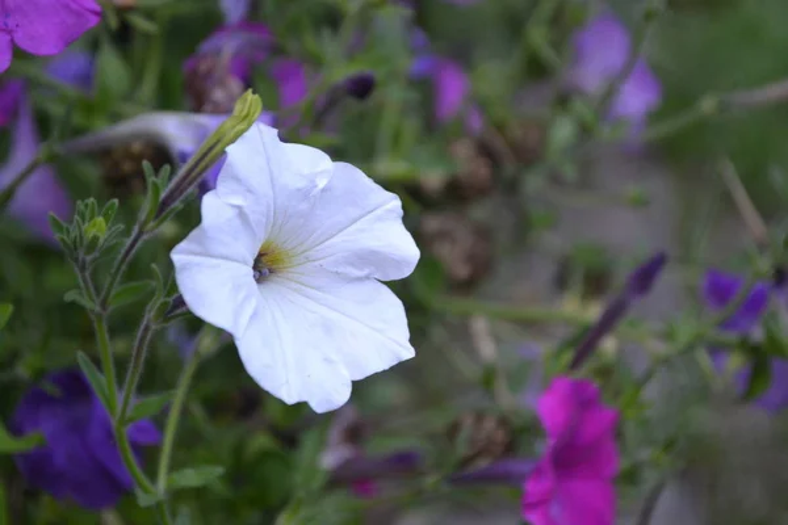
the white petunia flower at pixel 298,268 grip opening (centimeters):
6
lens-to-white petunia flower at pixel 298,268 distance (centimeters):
35
